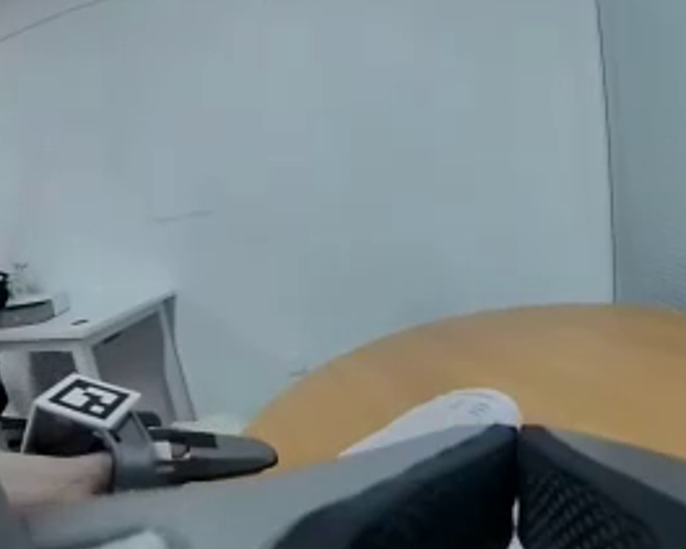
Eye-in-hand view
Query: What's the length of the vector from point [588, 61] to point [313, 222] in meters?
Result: 1.36 metres
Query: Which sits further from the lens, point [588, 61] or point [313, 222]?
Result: point [313, 222]
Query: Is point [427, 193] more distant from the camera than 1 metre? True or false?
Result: true
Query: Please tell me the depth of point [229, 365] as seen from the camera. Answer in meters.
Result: 1.98 metres
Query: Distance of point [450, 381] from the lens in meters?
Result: 0.67 metres
